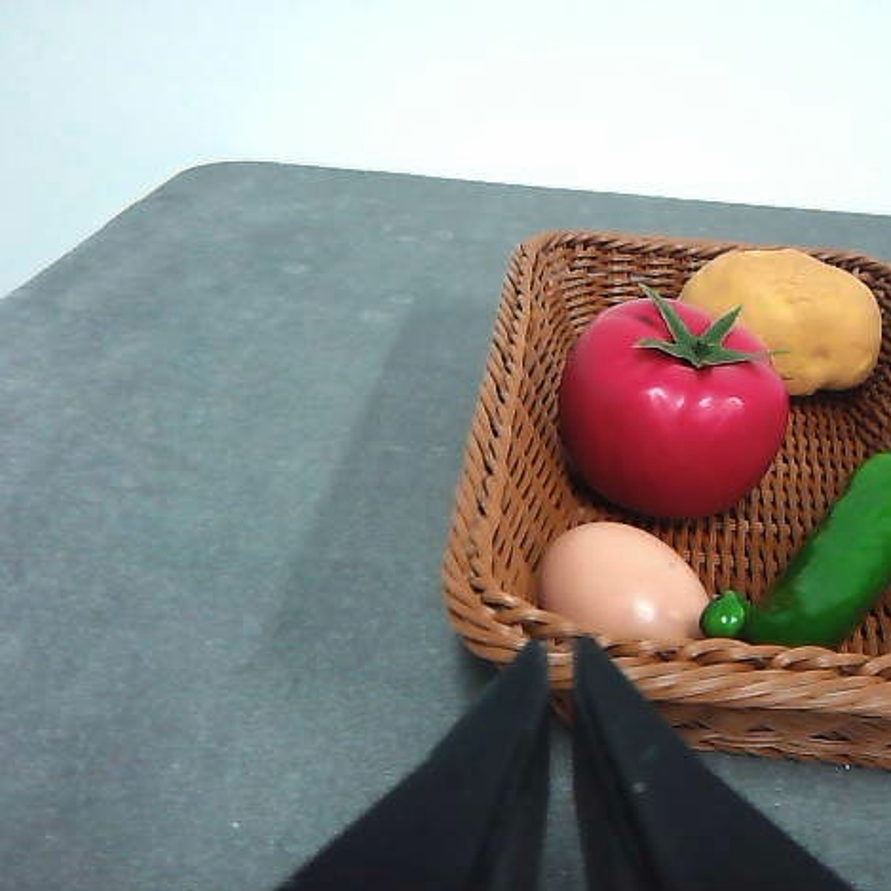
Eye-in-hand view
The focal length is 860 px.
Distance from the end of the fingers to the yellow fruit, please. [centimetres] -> 29.1 cm
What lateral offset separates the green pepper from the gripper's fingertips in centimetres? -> right 8.9 cm
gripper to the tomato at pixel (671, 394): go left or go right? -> right
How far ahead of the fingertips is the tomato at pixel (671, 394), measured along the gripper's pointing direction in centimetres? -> 17.2 cm
